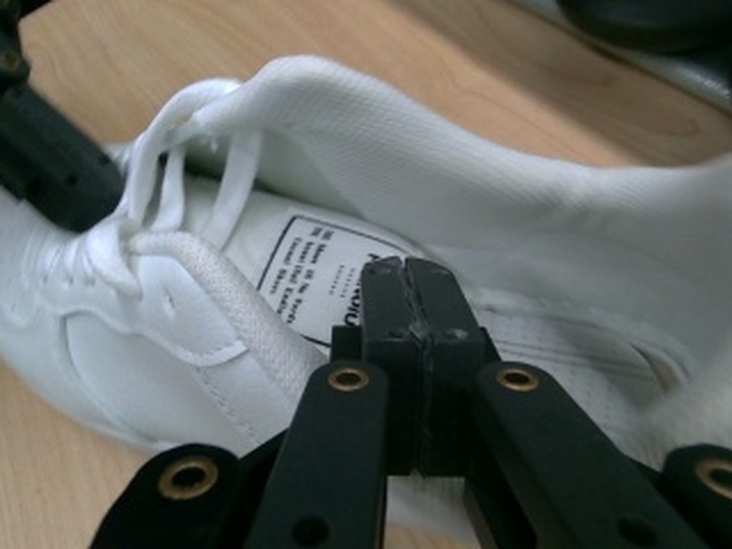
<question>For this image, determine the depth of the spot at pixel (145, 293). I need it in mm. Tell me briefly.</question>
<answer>137 mm, roughly.</answer>
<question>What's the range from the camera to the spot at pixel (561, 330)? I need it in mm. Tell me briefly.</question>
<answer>Roughly 148 mm from the viewpoint.</answer>
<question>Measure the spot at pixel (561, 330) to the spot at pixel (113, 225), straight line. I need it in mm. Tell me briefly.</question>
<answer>That's roughly 133 mm.</answer>
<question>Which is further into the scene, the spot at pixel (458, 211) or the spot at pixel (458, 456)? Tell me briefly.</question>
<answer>The spot at pixel (458, 211) is further away.</answer>
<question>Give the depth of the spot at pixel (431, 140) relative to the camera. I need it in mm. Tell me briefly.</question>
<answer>It's 124 mm away.</answer>
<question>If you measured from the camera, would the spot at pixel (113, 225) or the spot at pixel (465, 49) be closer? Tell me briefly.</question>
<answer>Should be the spot at pixel (113, 225).</answer>
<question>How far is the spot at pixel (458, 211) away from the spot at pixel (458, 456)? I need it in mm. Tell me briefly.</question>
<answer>Somewhere around 78 mm.</answer>
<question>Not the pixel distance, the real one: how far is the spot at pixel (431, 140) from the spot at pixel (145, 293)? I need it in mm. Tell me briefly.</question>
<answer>It comes to 88 mm.</answer>
